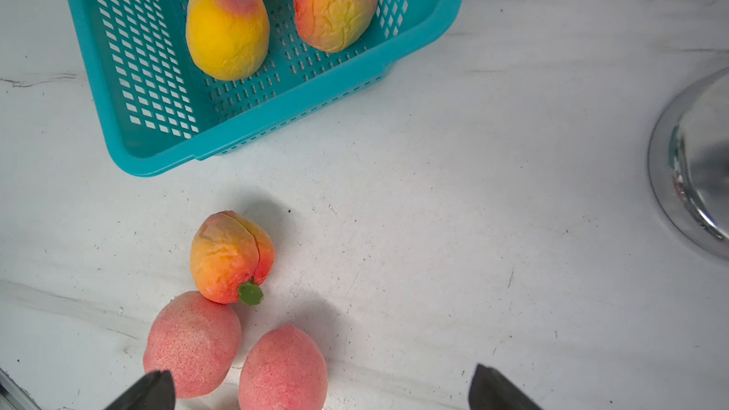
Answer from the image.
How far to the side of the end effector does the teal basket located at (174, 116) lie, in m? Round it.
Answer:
left: 0.14m
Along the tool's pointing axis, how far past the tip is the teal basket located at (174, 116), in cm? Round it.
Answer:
23cm
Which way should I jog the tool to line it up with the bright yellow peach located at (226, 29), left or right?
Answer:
left
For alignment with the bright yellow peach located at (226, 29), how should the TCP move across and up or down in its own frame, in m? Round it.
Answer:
left: 0.08m and up: 0.10m
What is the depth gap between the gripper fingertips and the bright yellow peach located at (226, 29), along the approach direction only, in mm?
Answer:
230mm
